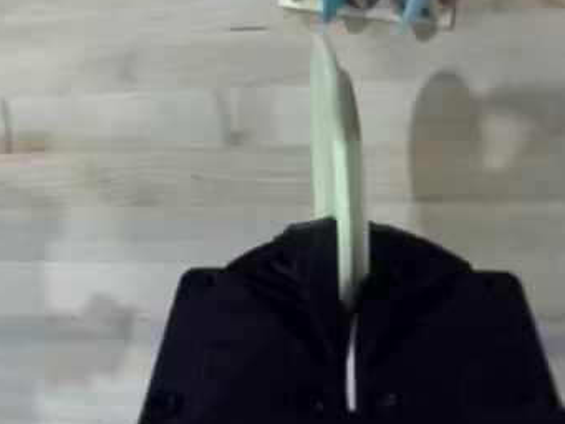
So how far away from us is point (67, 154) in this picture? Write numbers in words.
twenty inches
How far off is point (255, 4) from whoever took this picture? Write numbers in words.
eighteen inches
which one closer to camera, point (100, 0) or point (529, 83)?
point (529, 83)
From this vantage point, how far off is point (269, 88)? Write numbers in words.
eighteen inches
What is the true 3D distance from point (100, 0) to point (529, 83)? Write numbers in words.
thirteen inches
